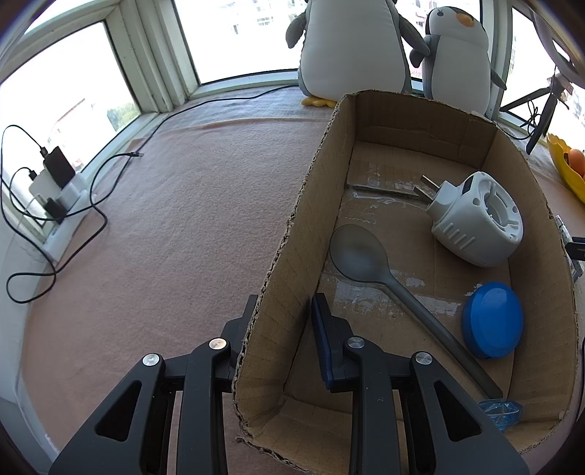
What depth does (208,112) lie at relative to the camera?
35.3 cm

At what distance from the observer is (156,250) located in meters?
0.178

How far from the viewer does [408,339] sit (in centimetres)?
10.8

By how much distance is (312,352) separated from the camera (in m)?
0.114

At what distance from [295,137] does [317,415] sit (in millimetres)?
264

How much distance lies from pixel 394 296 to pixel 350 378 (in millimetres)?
75

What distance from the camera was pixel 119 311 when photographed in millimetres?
147

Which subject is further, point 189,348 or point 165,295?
point 165,295

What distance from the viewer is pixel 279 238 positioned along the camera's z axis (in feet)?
0.544

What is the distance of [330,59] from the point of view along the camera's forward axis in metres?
0.231

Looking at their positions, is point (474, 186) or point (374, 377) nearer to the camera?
point (374, 377)

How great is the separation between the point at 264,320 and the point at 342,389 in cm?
3.8

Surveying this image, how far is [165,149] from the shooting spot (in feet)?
0.954

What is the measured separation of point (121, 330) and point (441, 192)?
26.3cm

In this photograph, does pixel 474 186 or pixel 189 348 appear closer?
pixel 474 186

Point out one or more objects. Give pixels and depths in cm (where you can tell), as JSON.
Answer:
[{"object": "grey spoon", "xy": [373, 267], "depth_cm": 13.4}, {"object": "blue lid", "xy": [492, 320]}]

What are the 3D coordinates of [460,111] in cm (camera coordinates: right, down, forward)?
(17.0, -12.9, 14.3)

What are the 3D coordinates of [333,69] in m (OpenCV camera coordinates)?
(0.064, -0.244, 0.242)
